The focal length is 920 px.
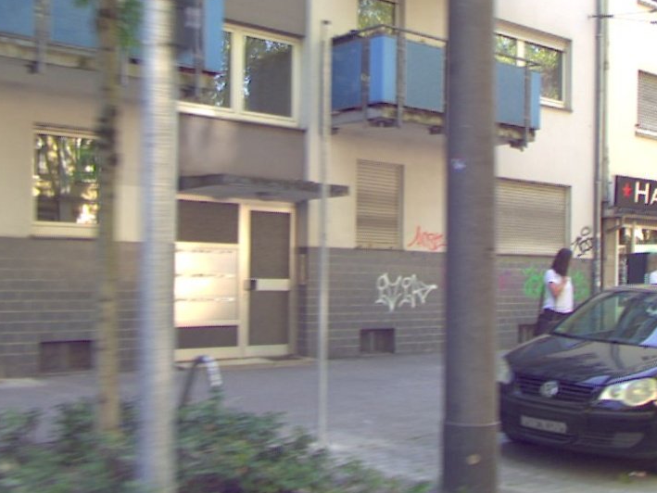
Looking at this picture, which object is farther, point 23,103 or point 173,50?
point 23,103

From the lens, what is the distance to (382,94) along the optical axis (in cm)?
1313

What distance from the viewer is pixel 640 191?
1910cm

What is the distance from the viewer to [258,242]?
1356 cm

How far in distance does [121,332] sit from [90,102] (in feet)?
9.35

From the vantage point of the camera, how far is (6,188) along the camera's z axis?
420 inches

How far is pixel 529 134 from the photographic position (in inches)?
605

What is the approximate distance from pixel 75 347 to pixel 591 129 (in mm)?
11739

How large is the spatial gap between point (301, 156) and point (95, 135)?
342 centimetres

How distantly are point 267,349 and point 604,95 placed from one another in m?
9.46

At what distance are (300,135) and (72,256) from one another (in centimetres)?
419

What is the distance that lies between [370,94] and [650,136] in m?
9.52

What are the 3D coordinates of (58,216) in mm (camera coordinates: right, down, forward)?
(-4152, -450, 13921)

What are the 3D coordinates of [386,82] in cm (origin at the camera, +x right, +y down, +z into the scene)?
(81, -223, 1314)

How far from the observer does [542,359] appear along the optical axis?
300 inches

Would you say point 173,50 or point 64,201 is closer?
point 173,50

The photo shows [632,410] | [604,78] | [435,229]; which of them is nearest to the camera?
[632,410]

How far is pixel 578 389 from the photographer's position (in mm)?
7388

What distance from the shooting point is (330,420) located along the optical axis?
8873mm

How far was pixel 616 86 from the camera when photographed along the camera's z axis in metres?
19.4

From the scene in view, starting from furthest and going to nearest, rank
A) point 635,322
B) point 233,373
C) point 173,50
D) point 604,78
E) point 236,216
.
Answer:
point 604,78 > point 236,216 > point 233,373 > point 635,322 > point 173,50

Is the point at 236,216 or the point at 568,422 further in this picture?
the point at 236,216

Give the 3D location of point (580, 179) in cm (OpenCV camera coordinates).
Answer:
(496, -126, 1857)
